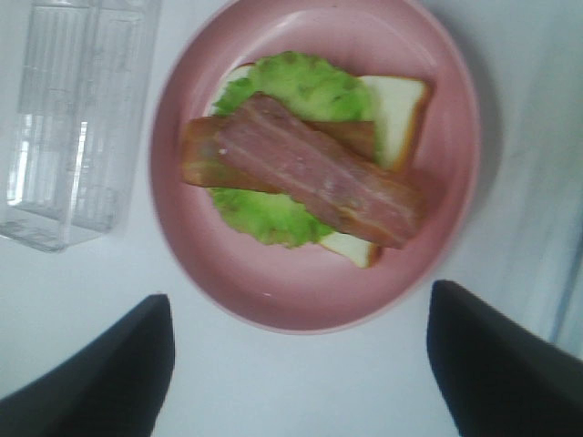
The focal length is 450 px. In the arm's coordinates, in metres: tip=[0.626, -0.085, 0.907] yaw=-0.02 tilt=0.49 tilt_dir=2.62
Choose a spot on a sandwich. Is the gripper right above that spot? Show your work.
Sandwich: at (310, 163)
Going straight down, the gripper lands at: (406, 243)
Offset right in the picture ≈ -0.055 m
Offset up in the picture ≈ 0.041 m
Picture right, in the arm's axes = (cos(yaw), sin(yaw)) = (cos(-0.02), sin(-0.02)) = (1.000, -0.020)
Picture up, in the arm's axes = (-sin(yaw), cos(yaw)) = (0.020, 1.000)
Move = offset right × picture right + offset up × picture up = -0.055 × (1.000, -0.020) + 0.041 × (0.020, 1.000) = (-0.054, 0.042) m
New position = tip + move = (0.626, -0.085) + (-0.054, 0.042) = (0.572, -0.043) m
Length of the move = √((-0.054)² + 0.042²) = 0.068 m
Lined up (within 0.02 m)? 0.068 ≥ 0.02, so no
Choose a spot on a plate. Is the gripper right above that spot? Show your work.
Plate: at (273, 300)
Going straight down, the gripper lands at: (406, 243)
Offset right in the picture ≈ -0.084 m
Offset up in the picture ≈ -0.048 m
Picture right, in the arm's axes = (cos(yaw), sin(yaw)) = (cos(-0.02), sin(-0.02)) = (1.000, -0.020)
Picture up, in the arm's axes = (-sin(yaw), cos(yaw)) = (0.020, 1.000)
Move = offset right × picture right + offset up × picture up = -0.084 × (1.000, -0.020) + (-0.048) × (0.020, 1.000) = (-0.085, -0.046) m
New position = tip + move = (0.626, -0.085) + (-0.085, -0.046) = (0.541, -0.131) m
Length of the move = √((-0.085)² + (-0.046)²) = 0.097 m
Lined up (within 0.02 m)? 0.097 ≥ 0.02, so no
